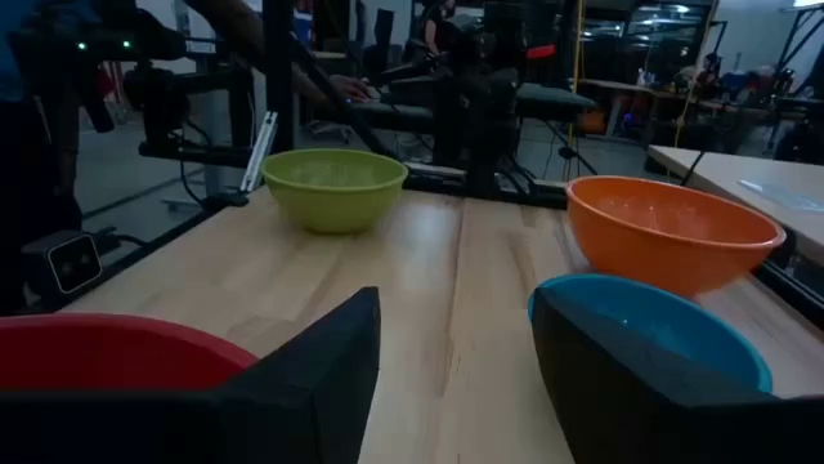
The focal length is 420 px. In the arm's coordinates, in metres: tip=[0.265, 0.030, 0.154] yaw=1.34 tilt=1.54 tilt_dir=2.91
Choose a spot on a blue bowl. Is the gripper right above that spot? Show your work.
Blue bowl: at (670, 328)
Spot straight below the gripper: below the image
Error right in the image: about 0.203 m
Error up in the image: about 0.186 m
Image right, in the arm's axes = (cos(yaw), sin(yaw)) = (cos(1.34), sin(1.34)) = (0.229, 0.973)
Image up, in the arm's axes = (-sin(yaw), cos(yaw)) = (-0.973, 0.229)
Move = error right * image right + error up * image up = 0.203 * (0.229, 0.973) + 0.186 * (-0.973, 0.229) = (-0.134, 0.240) m
Target = tip + move = (0.265, 0.030) + (-0.134, 0.240) = (0.131, 0.270) m
Length of the move = sqrt((-0.134)^2 + 0.240^2) = 0.275 m
Lined up (within 0.02 m)? 0.275 >= 0.02, so no
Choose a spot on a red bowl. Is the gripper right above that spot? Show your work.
Red bowl: at (116, 348)
Spot straight below the gripper: below the image
Error right in the image: about -0.149 m
Error up in the image: about 0.070 m
Image right, in the arm's axes = (cos(yaw), sin(yaw)) = (cos(1.34), sin(1.34)) = (0.229, 0.973)
Image up, in the arm's axes = (-sin(yaw), cos(yaw)) = (-0.973, 0.229)
Move = error right * image right + error up * image up = -0.149 * (0.229, 0.973) + 0.070 * (-0.973, 0.229) = (-0.102, -0.129) m
Target = tip + move = (0.265, 0.030) + (-0.102, -0.129) = (0.163, -0.099) m
Length of the move = sqrt((-0.102)^2 + (-0.129)^2) = 0.164 m
Lined up (within 0.02 m)? 0.164 >= 0.02, so no
